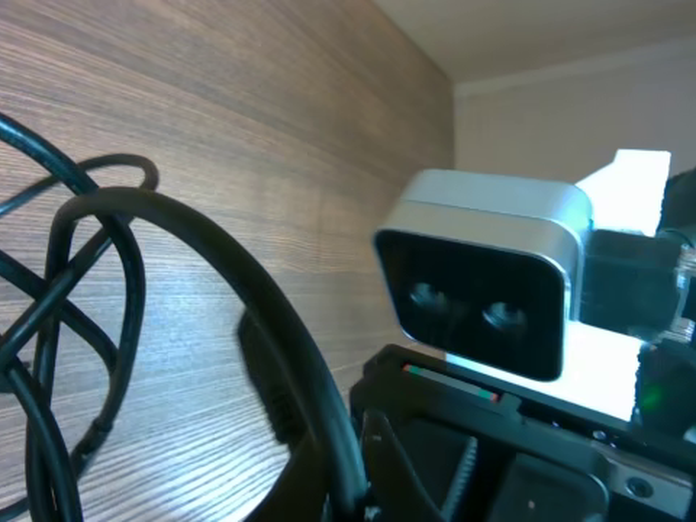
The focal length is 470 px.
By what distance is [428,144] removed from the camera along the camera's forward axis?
2.717 feet

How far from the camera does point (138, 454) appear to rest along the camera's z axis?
0.354m

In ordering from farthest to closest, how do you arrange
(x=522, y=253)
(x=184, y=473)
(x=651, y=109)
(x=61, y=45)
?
(x=651, y=109), (x=184, y=473), (x=61, y=45), (x=522, y=253)

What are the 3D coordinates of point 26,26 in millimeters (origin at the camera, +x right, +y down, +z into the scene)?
(-200, -146, 293)

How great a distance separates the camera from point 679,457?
0.356ft

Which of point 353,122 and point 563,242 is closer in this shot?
point 563,242

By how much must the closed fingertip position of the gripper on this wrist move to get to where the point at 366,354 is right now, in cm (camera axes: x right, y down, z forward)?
(2.4, 9.3, 54.5)

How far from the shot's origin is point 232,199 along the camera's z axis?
1.436 feet

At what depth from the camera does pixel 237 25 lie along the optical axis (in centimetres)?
44.4

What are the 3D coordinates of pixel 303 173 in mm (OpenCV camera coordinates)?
(-49, -98, 528)

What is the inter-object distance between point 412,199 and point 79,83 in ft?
1.028

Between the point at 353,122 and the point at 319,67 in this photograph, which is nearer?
the point at 319,67

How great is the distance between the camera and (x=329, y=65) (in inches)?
22.62

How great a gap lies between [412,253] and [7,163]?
29.2 centimetres

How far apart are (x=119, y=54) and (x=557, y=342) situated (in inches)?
14.40

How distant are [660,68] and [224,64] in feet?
2.422

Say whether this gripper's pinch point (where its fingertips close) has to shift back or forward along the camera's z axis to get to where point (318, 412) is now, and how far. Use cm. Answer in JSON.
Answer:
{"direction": "back", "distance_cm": 2.6}

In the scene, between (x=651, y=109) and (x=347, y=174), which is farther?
(x=651, y=109)

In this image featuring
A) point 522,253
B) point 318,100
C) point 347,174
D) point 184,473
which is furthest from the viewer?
point 347,174

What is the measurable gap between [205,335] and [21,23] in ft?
0.833

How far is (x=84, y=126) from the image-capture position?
32.2cm

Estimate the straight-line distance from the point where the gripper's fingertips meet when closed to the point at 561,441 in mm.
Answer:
56

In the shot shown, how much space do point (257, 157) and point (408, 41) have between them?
1.435 ft

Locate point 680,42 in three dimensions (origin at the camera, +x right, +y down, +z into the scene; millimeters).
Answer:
(547, -359, 757)

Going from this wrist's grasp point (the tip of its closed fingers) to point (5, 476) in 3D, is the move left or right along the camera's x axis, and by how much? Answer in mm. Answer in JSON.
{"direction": "left", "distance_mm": 205}

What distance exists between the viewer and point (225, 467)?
426 millimetres

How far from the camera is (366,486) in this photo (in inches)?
2.59
